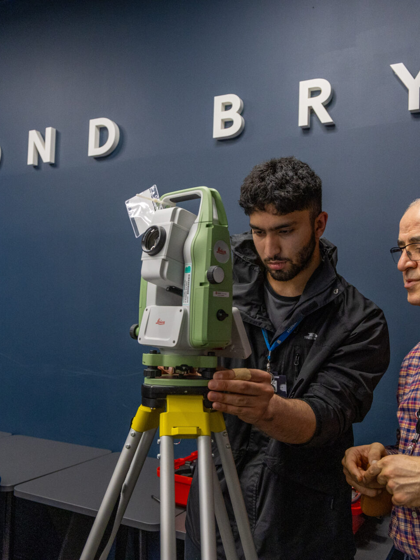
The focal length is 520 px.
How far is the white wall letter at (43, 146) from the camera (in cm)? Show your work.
Edge pixels: (50, 127), (50, 164)
Physical span ≈ 24.6 cm
Apparent span = 164 − 127 = 37 px
Depth = focal length × physical span / apparent span = 520 × 24.6 / 37 = 345.7 cm
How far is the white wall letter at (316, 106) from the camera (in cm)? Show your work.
Edge pixels: (309, 79), (309, 127)
Physical span ≈ 22.8 cm
Apparent span = 127 − 79 = 48 px
Depth = focal length × physical span / apparent span = 520 × 22.8 / 48 = 247.0 cm
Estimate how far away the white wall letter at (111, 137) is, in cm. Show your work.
Edge pixels: (103, 117), (103, 156)
Physical span ≈ 24.1 cm
Apparent span = 156 − 117 = 39 px
Depth = focal length × physical span / apparent span = 520 × 24.1 / 39 = 321.3 cm
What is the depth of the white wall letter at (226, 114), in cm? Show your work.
Edge pixels: (228, 94), (228, 139)
Physical span ≈ 23.8 cm
Apparent span = 139 − 94 = 45 px
Depth = focal length × physical span / apparent span = 520 × 23.8 / 45 = 275.0 cm
